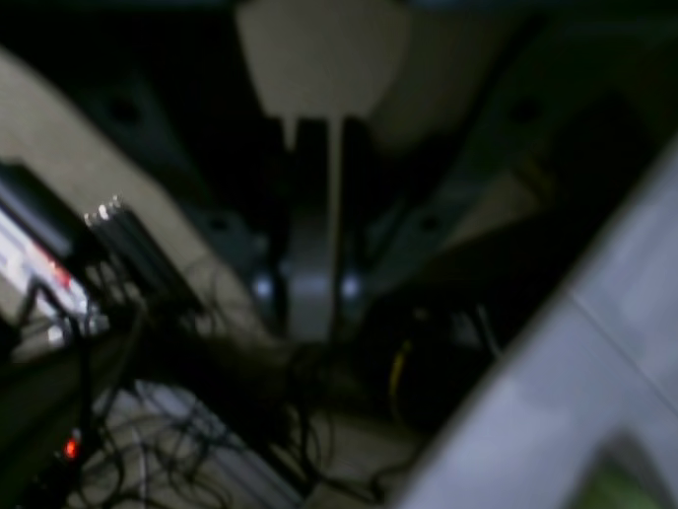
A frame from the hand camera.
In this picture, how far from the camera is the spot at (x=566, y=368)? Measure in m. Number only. 0.21
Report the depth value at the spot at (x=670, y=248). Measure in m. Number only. 0.23
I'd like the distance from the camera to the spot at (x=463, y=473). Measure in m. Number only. 0.19
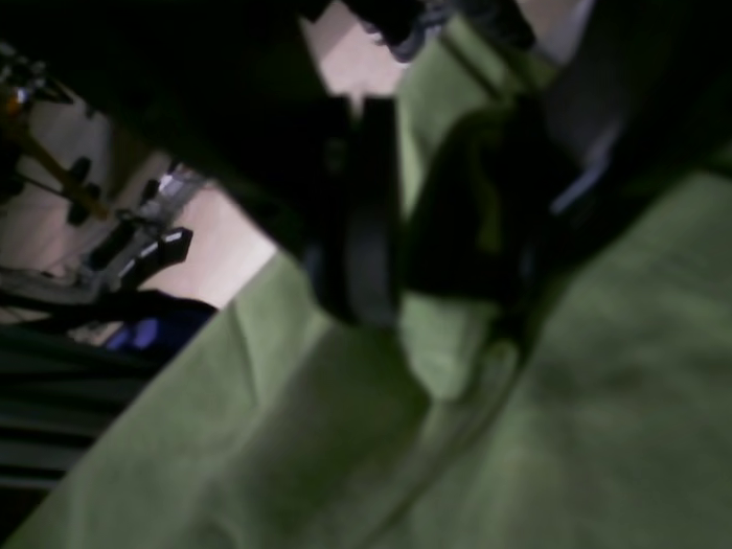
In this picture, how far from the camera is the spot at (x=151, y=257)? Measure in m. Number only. 2.00
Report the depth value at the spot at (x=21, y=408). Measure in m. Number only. 0.31
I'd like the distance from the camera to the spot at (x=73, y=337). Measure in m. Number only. 0.37
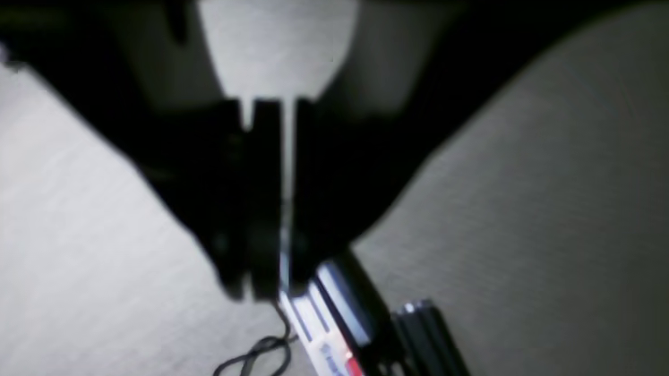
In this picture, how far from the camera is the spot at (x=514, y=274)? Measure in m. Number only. 0.73
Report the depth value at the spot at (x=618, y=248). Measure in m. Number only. 0.71
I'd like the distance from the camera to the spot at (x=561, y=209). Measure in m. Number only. 0.75
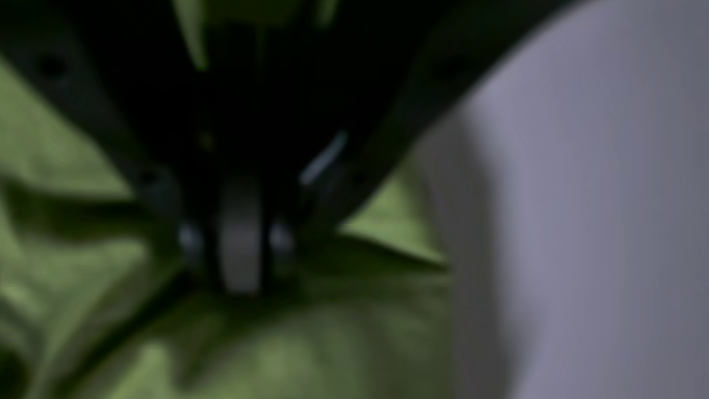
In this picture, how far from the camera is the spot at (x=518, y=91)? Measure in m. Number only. 0.13
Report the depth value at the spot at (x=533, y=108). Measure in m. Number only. 0.13
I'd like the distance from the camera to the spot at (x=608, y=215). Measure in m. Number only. 0.14
